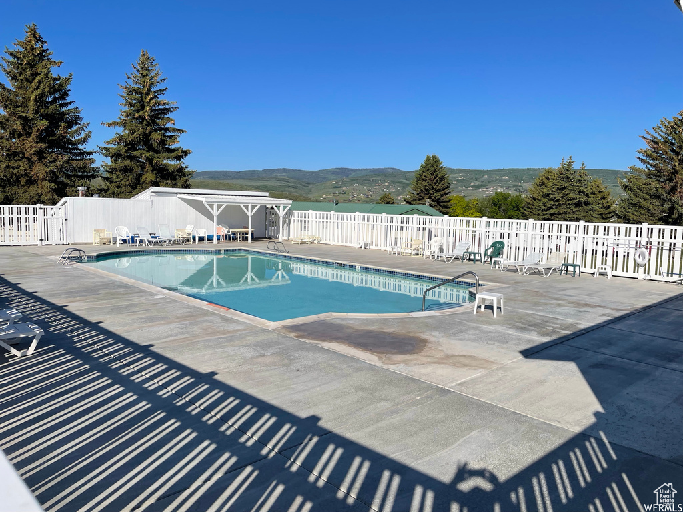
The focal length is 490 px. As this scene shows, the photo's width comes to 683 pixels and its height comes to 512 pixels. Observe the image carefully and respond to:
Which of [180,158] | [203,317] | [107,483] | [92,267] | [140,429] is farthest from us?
[180,158]

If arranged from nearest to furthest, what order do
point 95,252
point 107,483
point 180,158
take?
point 107,483
point 95,252
point 180,158

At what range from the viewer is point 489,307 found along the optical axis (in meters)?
8.16

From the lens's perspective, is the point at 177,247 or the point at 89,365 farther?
the point at 177,247

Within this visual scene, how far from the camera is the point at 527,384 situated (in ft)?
15.1

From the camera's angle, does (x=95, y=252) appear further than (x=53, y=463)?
Yes

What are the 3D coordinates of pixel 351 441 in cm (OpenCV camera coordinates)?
(7, 128, 339)

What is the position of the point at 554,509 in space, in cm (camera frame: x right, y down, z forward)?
(115, 137, 267)

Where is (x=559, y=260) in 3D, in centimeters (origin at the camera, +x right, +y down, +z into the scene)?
(544, 11, 1232)

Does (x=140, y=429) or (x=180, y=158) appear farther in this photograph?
(x=180, y=158)

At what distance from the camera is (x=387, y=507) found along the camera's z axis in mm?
2666

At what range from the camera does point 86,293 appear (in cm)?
859

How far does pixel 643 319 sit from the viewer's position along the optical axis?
7.40 meters

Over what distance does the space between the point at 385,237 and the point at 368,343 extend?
12.4m

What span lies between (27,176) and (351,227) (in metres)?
22.6

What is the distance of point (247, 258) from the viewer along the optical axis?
16.7m

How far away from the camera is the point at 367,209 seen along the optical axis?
108ft

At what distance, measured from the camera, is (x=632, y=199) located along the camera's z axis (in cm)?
3909

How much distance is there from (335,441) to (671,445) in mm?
2335

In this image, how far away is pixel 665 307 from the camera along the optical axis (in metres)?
8.46

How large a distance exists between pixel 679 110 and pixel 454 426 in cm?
4424

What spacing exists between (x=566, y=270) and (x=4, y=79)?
3297cm

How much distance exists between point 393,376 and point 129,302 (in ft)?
16.6
